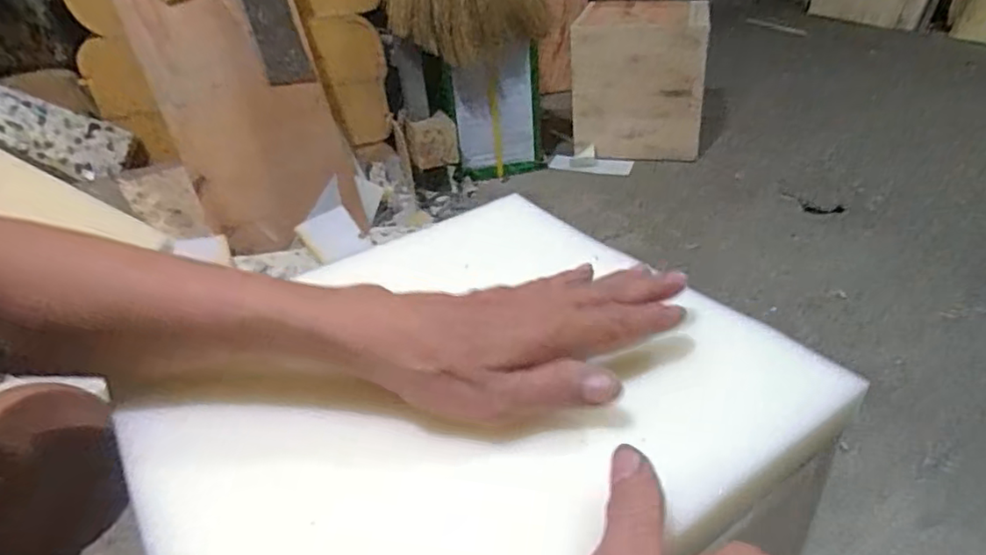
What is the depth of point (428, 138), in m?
1.256
